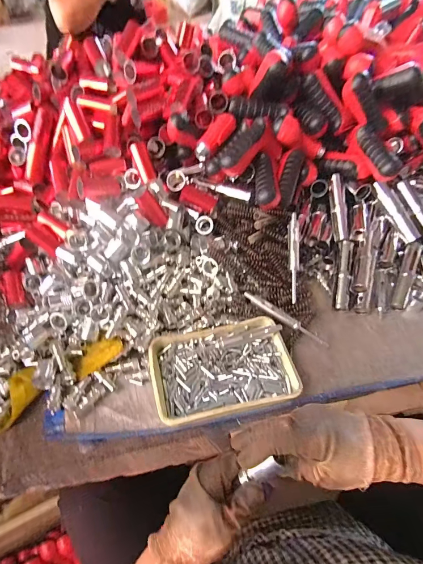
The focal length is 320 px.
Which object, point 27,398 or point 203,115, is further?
point 203,115

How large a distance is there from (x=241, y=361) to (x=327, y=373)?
0.463 ft

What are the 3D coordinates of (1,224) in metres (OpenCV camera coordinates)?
(-0.372, -0.100, 0.561)

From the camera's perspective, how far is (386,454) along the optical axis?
0.28 meters

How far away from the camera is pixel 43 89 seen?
2.082 ft

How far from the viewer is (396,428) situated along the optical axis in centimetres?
30.5

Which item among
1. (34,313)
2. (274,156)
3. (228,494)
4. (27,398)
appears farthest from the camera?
(274,156)

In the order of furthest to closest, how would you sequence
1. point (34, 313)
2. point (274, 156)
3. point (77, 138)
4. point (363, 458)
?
point (274, 156) > point (77, 138) > point (34, 313) > point (363, 458)

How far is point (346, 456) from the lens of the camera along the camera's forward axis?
0.28m

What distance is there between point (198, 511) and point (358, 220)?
53.5 cm

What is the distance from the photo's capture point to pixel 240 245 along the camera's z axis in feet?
1.85

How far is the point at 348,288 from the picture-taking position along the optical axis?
0.56 metres

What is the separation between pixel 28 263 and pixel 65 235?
0.09 metres

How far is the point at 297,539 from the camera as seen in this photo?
352mm

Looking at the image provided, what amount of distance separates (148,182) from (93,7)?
994mm

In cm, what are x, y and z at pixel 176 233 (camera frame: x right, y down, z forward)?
(-6.0, -8.0, 54.3)

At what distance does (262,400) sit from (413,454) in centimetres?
18.2

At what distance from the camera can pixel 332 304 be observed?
0.57 metres

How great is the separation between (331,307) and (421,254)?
0.19m

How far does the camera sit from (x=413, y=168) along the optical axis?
25.33 inches

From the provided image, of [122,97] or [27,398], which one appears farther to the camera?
[122,97]

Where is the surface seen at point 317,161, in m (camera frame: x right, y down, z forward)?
(0.198, -0.222, 0.621)

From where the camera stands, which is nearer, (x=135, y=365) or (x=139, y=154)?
(x=135, y=365)
